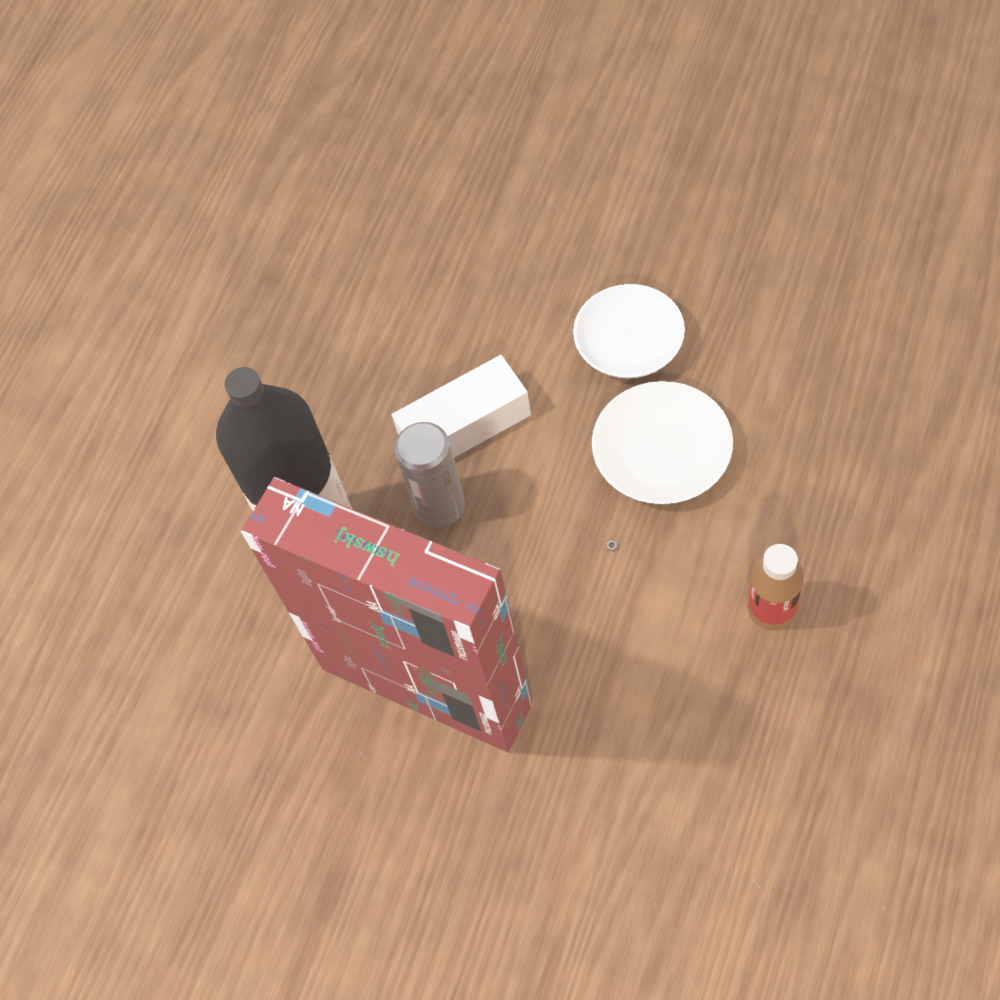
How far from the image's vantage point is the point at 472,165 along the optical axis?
5.577 feet

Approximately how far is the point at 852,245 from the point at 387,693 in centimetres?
71.0

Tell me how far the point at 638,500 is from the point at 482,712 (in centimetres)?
31.1

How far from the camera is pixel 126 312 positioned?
1.652m

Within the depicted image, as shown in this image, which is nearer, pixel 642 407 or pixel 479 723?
pixel 479 723

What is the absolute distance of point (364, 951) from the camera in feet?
4.271

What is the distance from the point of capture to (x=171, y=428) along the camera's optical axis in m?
1.575

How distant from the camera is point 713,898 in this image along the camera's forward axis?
129.3 centimetres

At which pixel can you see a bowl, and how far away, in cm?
[628,331], 156.9 cm

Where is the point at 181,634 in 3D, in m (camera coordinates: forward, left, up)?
(1.462, 0.321, -0.135)

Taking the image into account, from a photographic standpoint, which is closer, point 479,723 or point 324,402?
point 479,723

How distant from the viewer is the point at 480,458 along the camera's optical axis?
1520mm

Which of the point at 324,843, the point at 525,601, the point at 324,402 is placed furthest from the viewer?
the point at 324,402

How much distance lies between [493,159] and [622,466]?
44.1 centimetres

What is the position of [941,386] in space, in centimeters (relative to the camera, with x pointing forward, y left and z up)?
(150.5, -45.8, 11.8)

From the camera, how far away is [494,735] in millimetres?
1339

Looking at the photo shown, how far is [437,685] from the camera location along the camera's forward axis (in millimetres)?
1279

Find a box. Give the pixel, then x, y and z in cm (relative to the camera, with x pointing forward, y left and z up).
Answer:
[395,612], at (114.7, 8.3, -8.9)

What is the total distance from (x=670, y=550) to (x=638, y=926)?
36.9 cm
